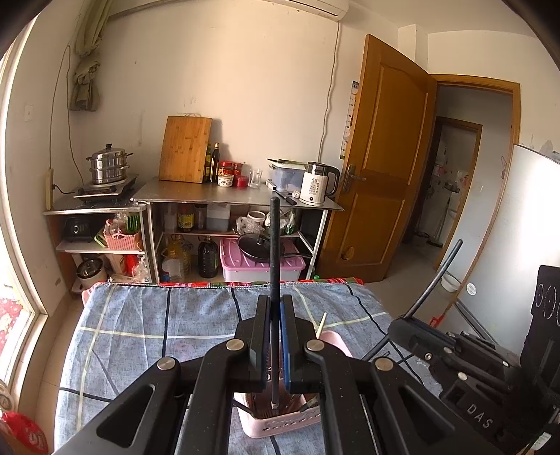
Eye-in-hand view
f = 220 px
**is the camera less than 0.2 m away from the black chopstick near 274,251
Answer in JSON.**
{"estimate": true}

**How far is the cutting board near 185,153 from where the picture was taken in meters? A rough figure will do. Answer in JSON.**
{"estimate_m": 1.3}

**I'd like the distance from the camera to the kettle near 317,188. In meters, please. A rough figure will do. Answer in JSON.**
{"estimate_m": 1.2}

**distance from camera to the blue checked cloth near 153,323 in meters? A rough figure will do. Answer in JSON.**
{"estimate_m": 0.4}

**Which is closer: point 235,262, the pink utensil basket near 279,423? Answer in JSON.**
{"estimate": "pink utensil basket near 279,423"}

